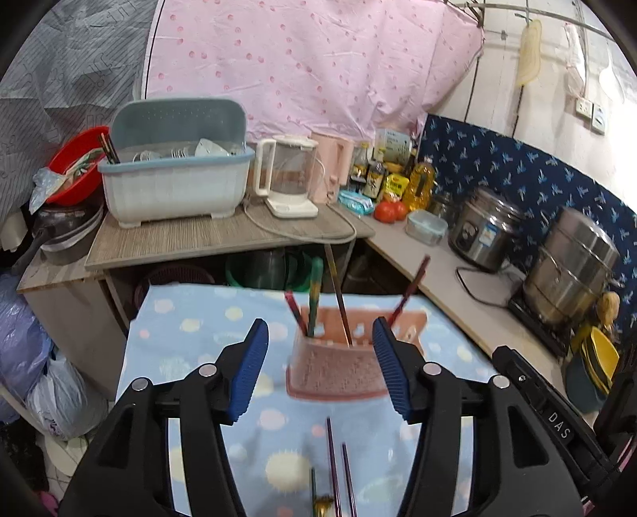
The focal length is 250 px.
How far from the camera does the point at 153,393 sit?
6.2 cm

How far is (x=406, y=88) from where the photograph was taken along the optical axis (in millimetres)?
892

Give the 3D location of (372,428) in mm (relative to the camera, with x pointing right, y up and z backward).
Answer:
(80, -256, -300)

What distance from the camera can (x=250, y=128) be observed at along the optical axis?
0.73 metres

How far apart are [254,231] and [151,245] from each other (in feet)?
0.85

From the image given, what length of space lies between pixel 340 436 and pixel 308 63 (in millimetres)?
1026

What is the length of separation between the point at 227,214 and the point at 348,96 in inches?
26.98

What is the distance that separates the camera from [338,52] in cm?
68.6

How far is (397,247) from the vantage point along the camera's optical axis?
2.466ft

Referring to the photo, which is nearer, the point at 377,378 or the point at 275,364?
the point at 377,378

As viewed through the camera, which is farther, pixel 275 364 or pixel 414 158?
pixel 414 158

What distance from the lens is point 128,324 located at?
1.755ft

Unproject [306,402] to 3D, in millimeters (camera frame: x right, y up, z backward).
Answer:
(-19, -217, -324)

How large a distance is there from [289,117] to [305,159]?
0.27 m

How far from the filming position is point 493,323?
0.51 meters

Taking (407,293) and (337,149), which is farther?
(337,149)

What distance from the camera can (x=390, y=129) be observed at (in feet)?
3.53

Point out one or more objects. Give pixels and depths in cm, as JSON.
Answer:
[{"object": "blue spotted cloth", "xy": [191, 342], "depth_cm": 36.1}, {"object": "pink holder", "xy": [339, 358], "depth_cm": 27.5}, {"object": "dish rack", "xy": [175, 187], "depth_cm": 48.3}, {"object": "kettle", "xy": [289, 175], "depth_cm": 67.7}, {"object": "counter", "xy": [223, 235], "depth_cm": 55.6}, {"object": "green-handled utensil", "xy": [315, 294], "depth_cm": 21.7}]
